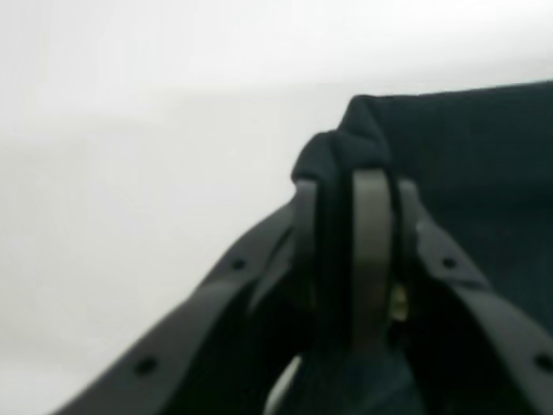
[request] depth of point (194, 349)
[reply] Maybe 2.6 in.
[request] Give me the depth of point (181, 16).
[reply] The camera is 7.3 in from point (181, 16).
[request] Please give distance of point (211, 188) from point (314, 116).
[reply] 2.0 in
[request] What's the camera depth reading for point (319, 87)?
[reply] Approximately 6.8 in.
[request] Point (88, 49) is how far from the camera?
[reply] 7.6 in, roughly.
[request] Let me check the distance from point (181, 16) to point (93, 171).
[reply] About 2.9 in.
[request] What's the depth to point (314, 116)?
[reply] Maybe 6.8 in.
